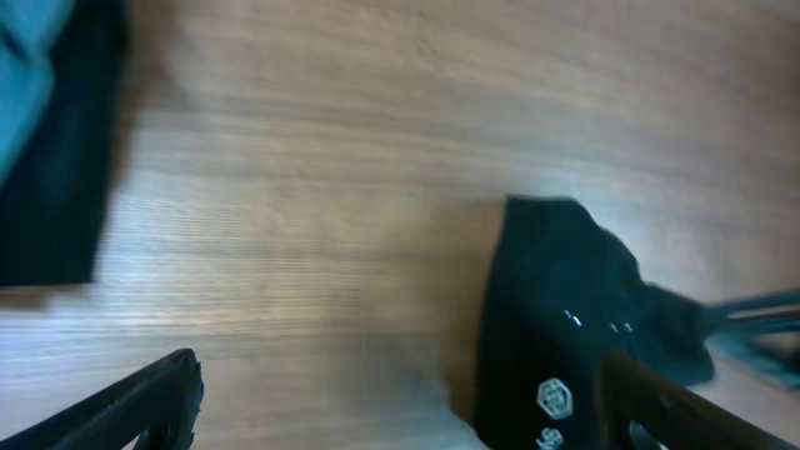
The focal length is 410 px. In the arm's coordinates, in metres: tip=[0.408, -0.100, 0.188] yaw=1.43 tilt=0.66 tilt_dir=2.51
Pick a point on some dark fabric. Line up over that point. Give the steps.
Dark fabric: at (54, 189)
Spot straight below the gripper: (300, 305)
Offset right in the image ~ -0.133 m
Offset up in the image ~ 0.065 m
Image right, in the arm's axes = (cos(yaw), sin(yaw)) = (cos(1.43), sin(1.43)) = (0.140, 0.990)
Image up, in the arm's axes = (-sin(yaw), cos(yaw)) = (-0.990, 0.140)
Move = offset right * image right + offset up * image up = -0.133 * (0.140, 0.990) + 0.065 * (-0.990, 0.140) = (-0.083, -0.123) m
New position = tip + move = (0.408, -0.100) + (-0.083, -0.123) = (0.325, -0.223) m
Length of the move = sqrt((-0.083)**2 + (-0.123)**2) = 0.148 m
Lined up before moving (within 0.02 m)? 0.148 >= 0.02, so no
